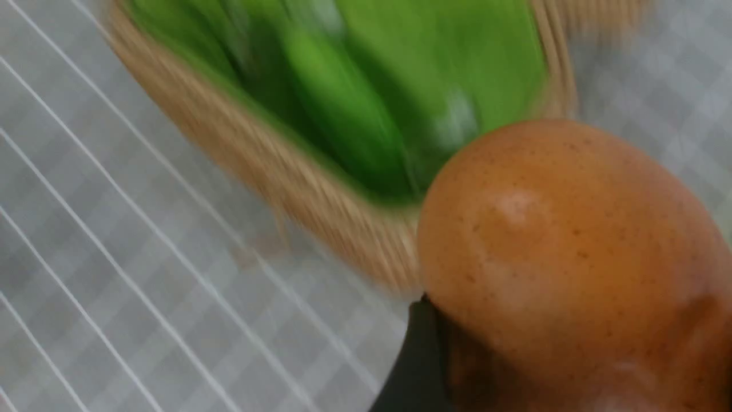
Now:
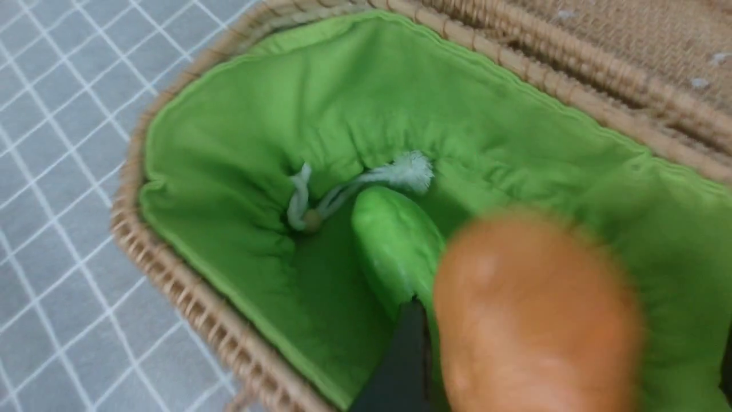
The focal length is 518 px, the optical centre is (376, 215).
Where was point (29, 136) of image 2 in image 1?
out of view
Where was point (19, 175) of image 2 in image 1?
out of view
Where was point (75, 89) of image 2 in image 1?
out of view
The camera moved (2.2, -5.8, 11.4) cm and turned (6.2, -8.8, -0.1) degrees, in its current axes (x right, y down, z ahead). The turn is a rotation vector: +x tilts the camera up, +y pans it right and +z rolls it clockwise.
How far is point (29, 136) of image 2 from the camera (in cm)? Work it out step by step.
Same point in image 1: out of view, so can't triangulate
Estimated depth ~ 49.3 cm
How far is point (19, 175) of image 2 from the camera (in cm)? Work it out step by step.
Same point in image 1: out of view, so can't triangulate
Estimated depth ~ 47.2 cm
